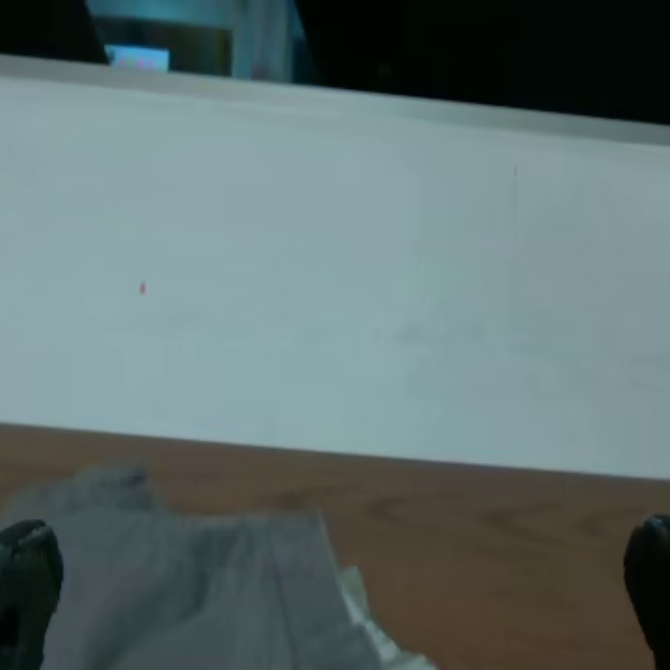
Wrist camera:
To land the fingertips on the grey cloth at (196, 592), translate the gripper 8.9 centimeters left, 22.2 centimeters down and 18.3 centimeters forward.
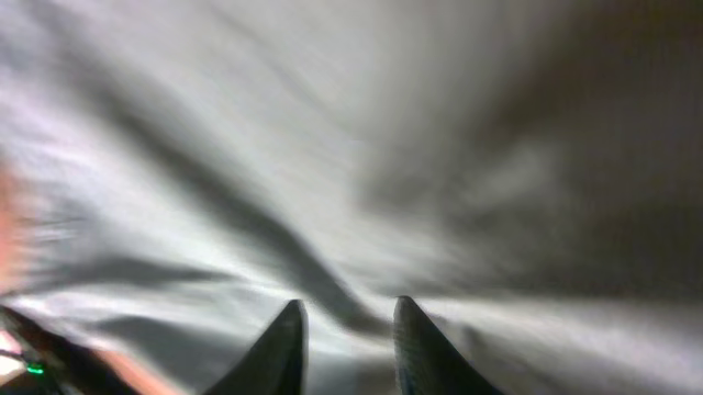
To land the fingertips on the grey cloth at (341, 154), translate the gripper 0.3 centimeters left, 2.7 centimeters up and 6.5 centimeters forward.
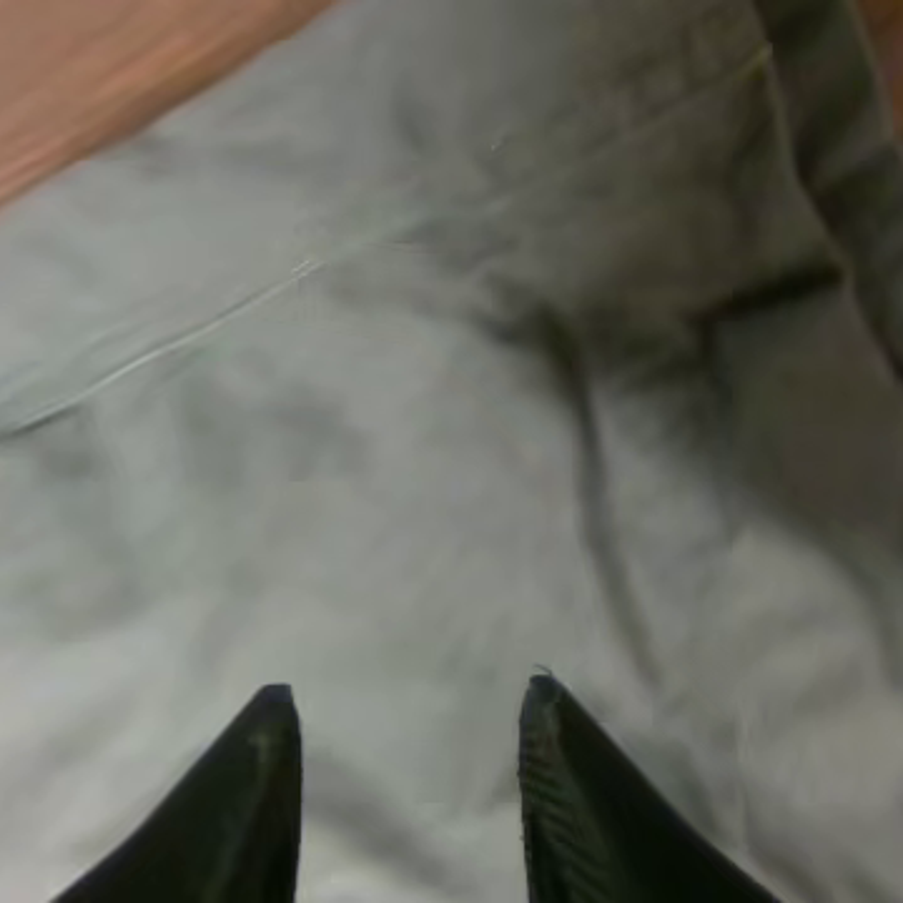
To land the fingertips on the grey cloth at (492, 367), translate the gripper 1.9 centimeters right, 1.2 centimeters up and 10.1 centimeters forward.
